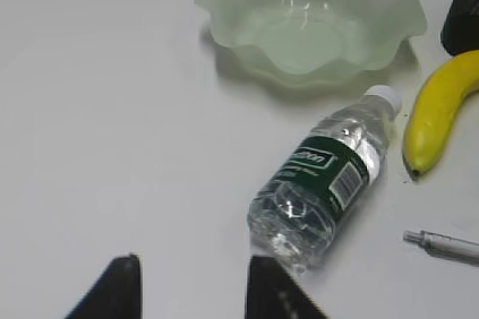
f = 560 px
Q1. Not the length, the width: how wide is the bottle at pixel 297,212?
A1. A gripper closing on the bottle at pixel 297,212 needs an opening of about 5.5 cm.

